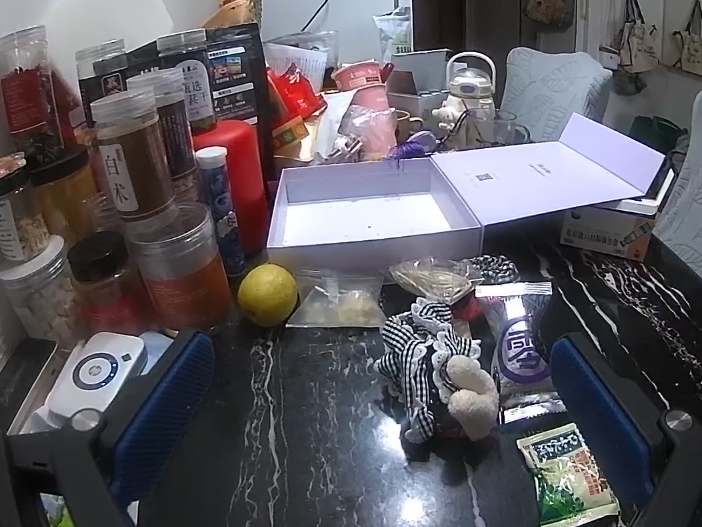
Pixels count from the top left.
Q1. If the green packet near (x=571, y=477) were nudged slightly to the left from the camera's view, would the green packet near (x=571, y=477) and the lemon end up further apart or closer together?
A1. closer together

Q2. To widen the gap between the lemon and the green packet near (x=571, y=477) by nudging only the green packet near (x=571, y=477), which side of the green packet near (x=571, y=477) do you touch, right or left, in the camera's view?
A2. left

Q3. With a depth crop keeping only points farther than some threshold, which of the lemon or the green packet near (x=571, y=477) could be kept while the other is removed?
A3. the lemon

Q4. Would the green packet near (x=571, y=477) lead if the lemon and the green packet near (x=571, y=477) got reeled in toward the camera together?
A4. yes

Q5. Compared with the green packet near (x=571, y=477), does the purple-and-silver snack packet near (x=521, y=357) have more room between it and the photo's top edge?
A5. no

